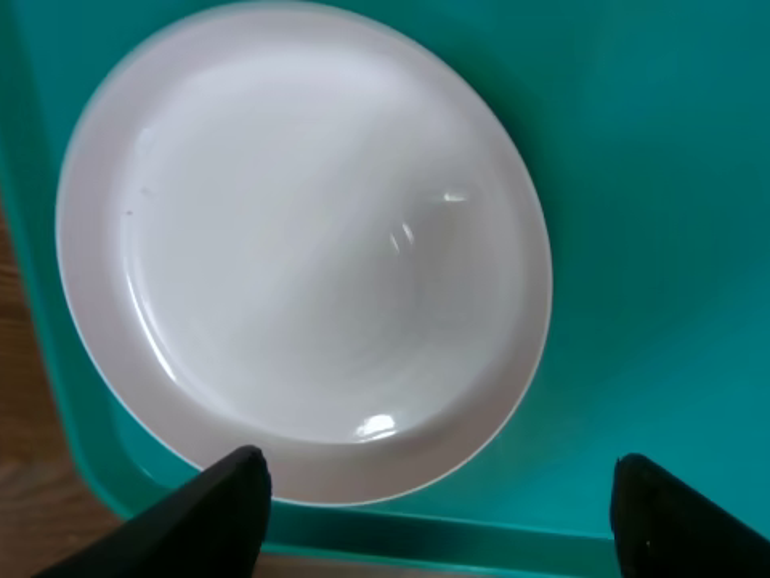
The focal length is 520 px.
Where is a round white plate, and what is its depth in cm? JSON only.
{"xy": [305, 248], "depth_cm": 19.6}
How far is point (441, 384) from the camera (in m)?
0.207
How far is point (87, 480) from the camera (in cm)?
24.7
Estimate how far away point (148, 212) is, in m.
0.200
